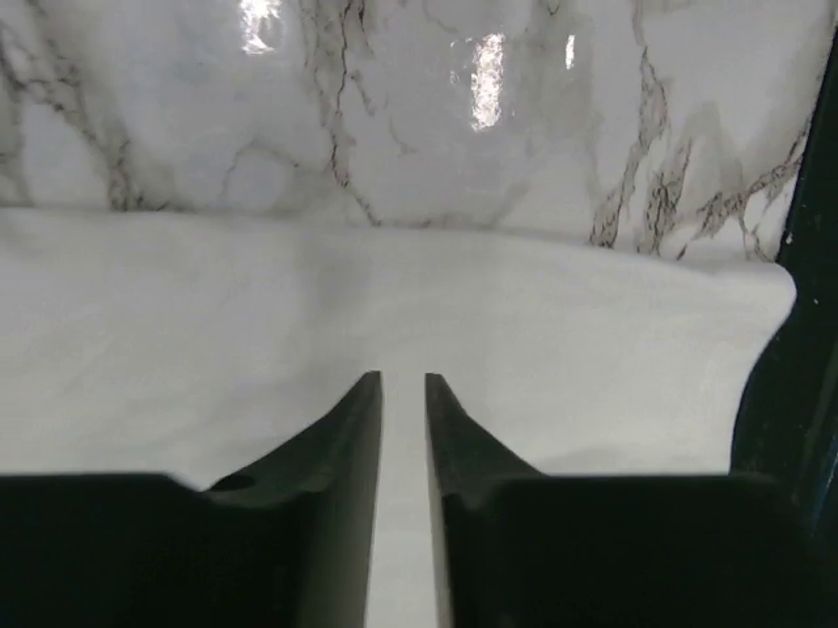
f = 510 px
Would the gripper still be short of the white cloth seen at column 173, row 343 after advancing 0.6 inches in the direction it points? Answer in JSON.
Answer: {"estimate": true}
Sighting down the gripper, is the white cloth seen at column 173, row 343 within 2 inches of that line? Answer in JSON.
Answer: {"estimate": false}
